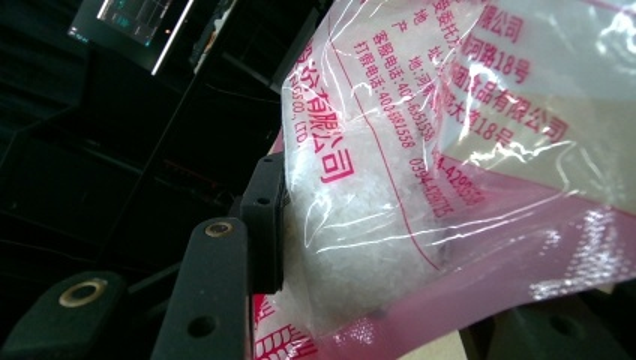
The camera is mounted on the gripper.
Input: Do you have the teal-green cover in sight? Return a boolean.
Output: false
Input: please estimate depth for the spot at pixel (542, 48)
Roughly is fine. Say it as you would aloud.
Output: seven centimetres
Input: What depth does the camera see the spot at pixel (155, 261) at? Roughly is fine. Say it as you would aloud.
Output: one hundred fifty-two centimetres
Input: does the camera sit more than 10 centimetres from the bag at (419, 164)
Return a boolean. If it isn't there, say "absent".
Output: false
